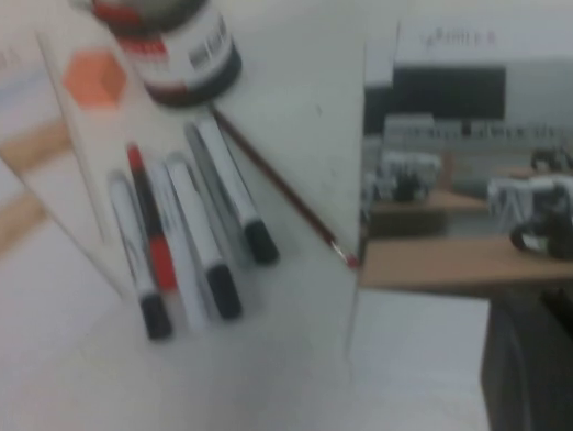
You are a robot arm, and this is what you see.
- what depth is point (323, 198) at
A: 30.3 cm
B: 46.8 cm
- B
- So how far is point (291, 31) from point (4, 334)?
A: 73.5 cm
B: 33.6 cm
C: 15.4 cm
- B
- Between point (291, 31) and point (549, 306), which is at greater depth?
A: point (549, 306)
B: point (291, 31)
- B
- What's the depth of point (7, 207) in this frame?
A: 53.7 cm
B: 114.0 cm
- A
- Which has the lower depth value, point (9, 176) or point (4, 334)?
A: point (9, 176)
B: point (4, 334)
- B
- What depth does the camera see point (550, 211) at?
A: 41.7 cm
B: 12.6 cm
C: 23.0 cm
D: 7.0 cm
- A
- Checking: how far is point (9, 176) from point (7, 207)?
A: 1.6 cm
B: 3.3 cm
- B
